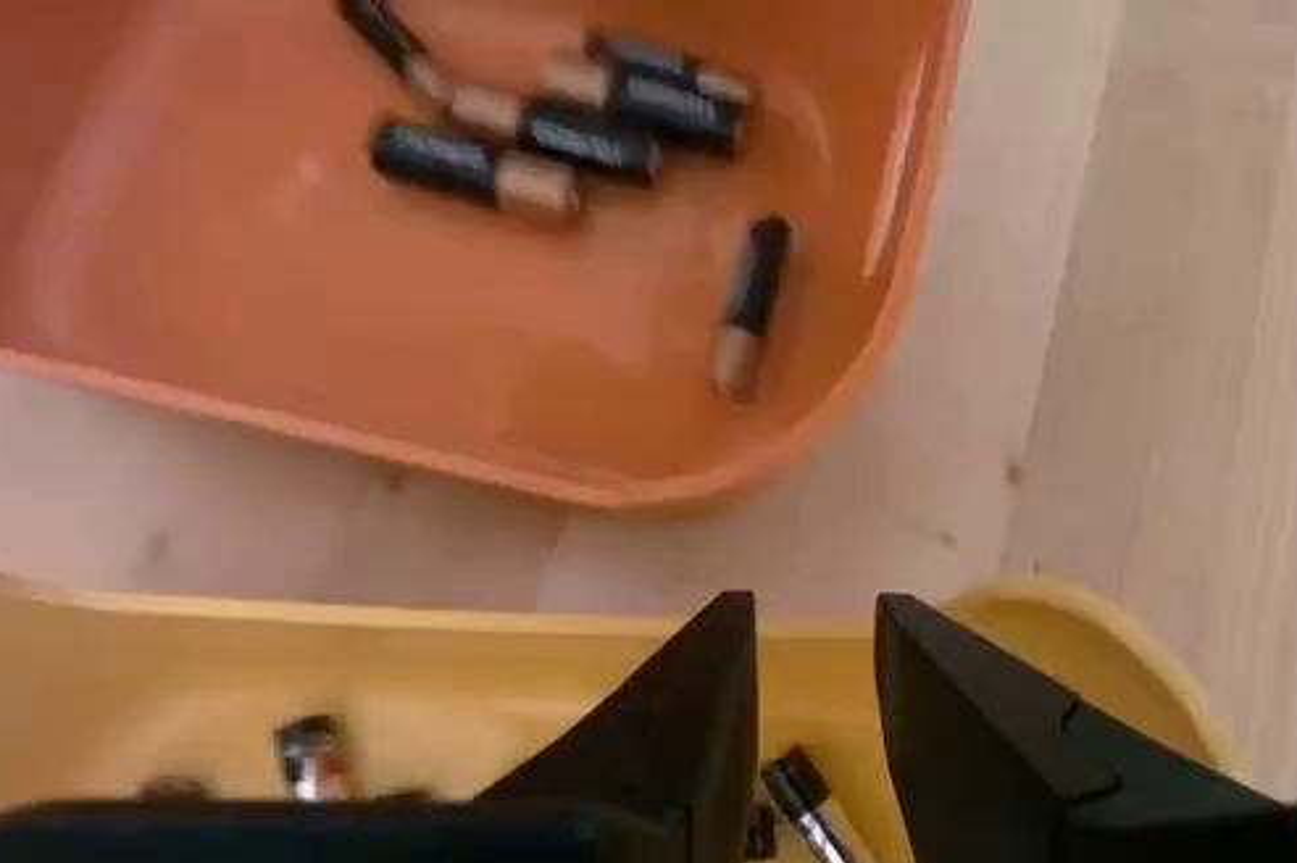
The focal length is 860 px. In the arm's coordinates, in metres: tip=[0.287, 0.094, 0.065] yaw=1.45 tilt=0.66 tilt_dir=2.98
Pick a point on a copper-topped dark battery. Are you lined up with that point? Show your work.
Copper-topped dark battery: at (645, 101)
Spot straight below the gripper: (799, 671)
Offset right in the image: about -0.033 m
Offset up in the image: about 0.126 m
Image right, in the arm's axes = (cos(yaw), sin(yaw)) = (cos(1.45), sin(1.45)) = (0.121, 0.993)
Image up, in the arm's axes = (-sin(yaw), cos(yaw)) = (-0.993, 0.121)
Move = offset right * image right + offset up * image up = -0.033 * (0.121, 0.993) + 0.126 * (-0.993, 0.121) = (-0.129, -0.018) m
New position = tip + move = (0.287, 0.094) + (-0.129, -0.018) = (0.158, 0.076) m
Distance to move = sqrt((-0.129)^2 + (-0.018)^2) = 0.130 m
Lined up (within 0.02 m)? 0.130 >= 0.02, so no
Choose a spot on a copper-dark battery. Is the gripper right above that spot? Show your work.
Copper-dark battery: at (435, 159)
Spot straight below the gripper: (799, 671)
Offset right in the image: about -0.080 m
Offset up in the image: about 0.112 m
Image right, in the arm's axes = (cos(yaw), sin(yaw)) = (cos(1.45), sin(1.45)) = (0.121, 0.993)
Image up, in the arm's axes = (-sin(yaw), cos(yaw)) = (-0.993, 0.121)
Move = offset right * image right + offset up * image up = -0.080 * (0.121, 0.993) + 0.112 * (-0.993, 0.121) = (-0.121, -0.066) m
New position = tip + move = (0.287, 0.094) + (-0.121, -0.066) = (0.166, 0.028) m
Distance to move = sqrt((-0.121)^2 + (-0.066)^2) = 0.138 m
Lined up (within 0.02 m)? 0.138 >= 0.02, so no
